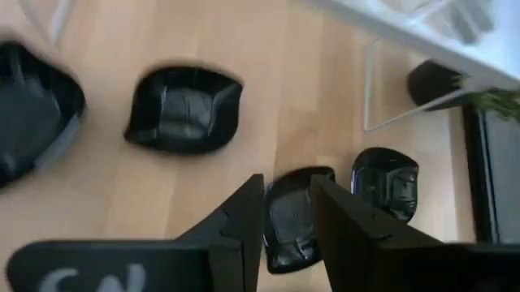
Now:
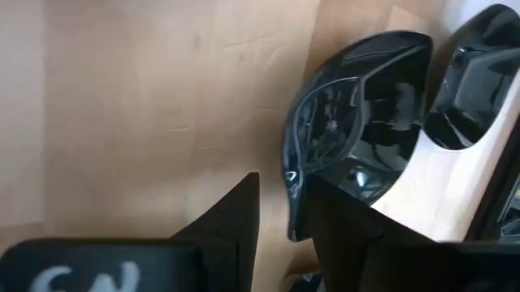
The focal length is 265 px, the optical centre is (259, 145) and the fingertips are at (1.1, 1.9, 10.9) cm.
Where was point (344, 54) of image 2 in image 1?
[283, 180]
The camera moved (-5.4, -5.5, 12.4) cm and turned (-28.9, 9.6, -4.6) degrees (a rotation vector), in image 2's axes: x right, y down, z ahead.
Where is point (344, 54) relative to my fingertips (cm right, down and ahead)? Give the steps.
In image 1: (283, 180)
Lens distortion: small
Without the rotation = (283, 180) rotated by (28.9, -9.6, 4.6) degrees = (240, 41)
Shift in x = 240 - 344 = -104 px
Pixels from centre = 240 - 259 = -19 px
Depth = (focal length * move right - pixels from centre * move ahead) / shift = (265 * (-5.4) - (-19) * 12.4) / (-104) = (-1431 - (-235.6)) / (-104) = -1195.4 / (-104) = 11.5 cm
Right of the camera = (x - centre x) * depth / focal length = (344 - 259) * 11.5 / 265 = 3.7 cm
Down from the camera = (y - centre y) * depth / focal length = (54 - 145) * 11.5 / 265 = -3.9 cm
Offset = (right, down, depth) - fingertips = (3.7, -3.9, 11.5) - (1.1, 1.9, 10.9) = (2.6, -5.8, 0.6) cm
Between the fingers? no
